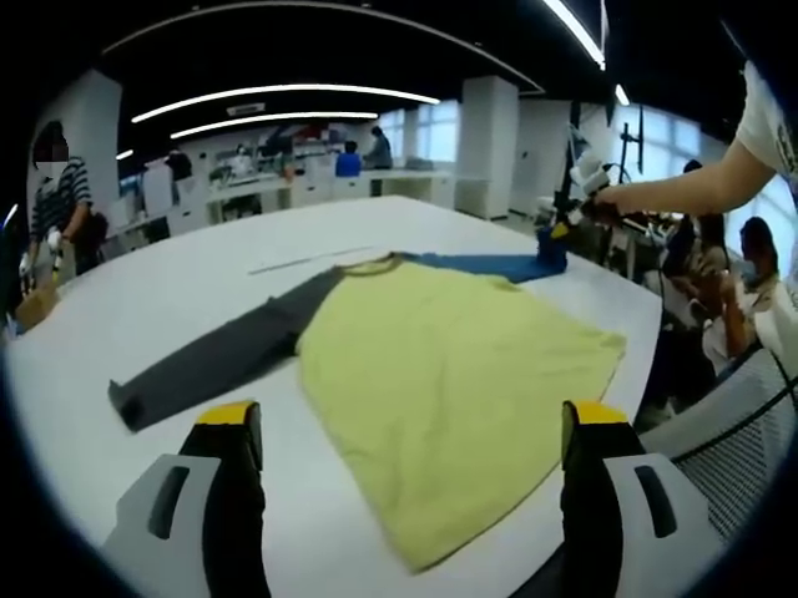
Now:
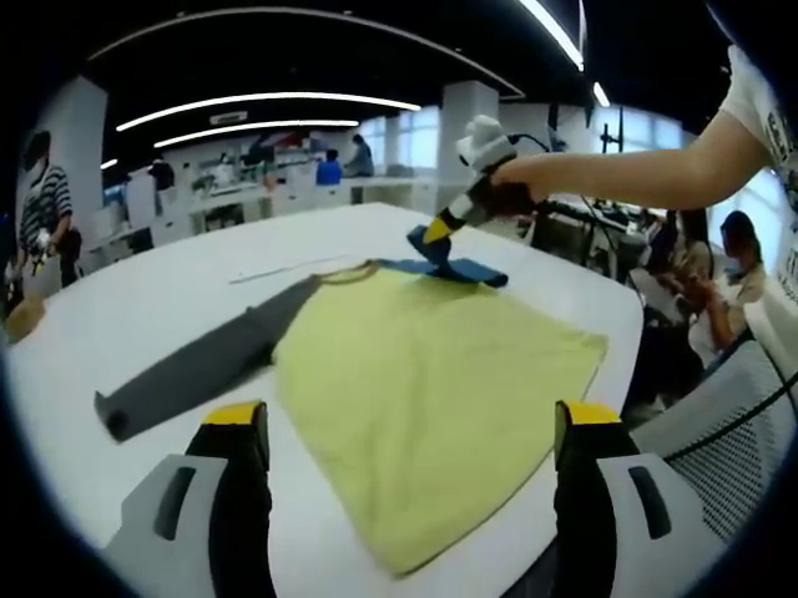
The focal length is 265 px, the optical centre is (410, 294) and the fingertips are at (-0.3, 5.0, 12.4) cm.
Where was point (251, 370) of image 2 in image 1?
[273, 360]
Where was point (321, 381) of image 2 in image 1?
[345, 373]
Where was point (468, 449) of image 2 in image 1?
[489, 444]
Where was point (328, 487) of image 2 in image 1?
[350, 478]
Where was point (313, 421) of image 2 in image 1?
[336, 413]
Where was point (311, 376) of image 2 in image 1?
[335, 368]
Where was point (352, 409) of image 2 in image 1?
[375, 401]
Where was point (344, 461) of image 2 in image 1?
[365, 453]
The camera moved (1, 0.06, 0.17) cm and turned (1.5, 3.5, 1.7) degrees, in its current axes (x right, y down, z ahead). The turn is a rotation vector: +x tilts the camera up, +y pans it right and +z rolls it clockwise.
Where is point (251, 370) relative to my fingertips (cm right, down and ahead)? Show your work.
In image 1: (273, 360)
Lens distortion: too large to triangulate
Depth ≈ 24.8 cm
Right of the camera ≈ -17.8 cm
Down from the camera ≈ 8.6 cm
From the fingertips = (right, down, depth) − fingertips = (-17.8, 8.6, 24.8) − (-0.3, 5.0, 12.4) = (-17.5, 3.6, 12.4) cm
Between the fingers? no
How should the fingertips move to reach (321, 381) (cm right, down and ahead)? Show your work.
In image 1: (345, 373)
Lens distortion: small
With the camera's turn undone = (345, 373) rotated by (-1.5, -3.5, -1.7) degrees = (329, 384)
Disparity in x = 329 − 321 = 8 px, too small to triangulate
Depth ≈ 24.7 cm
Right of the camera ≈ -9.0 cm
Down from the camera ≈ 8.9 cm
From the fingertips = (right, down, depth) − fingertips = (-9.0, 8.9, 24.7) − (-0.3, 5.0, 12.4) = (-8.7, 3.9, 12.3) cm
Between the fingers? no
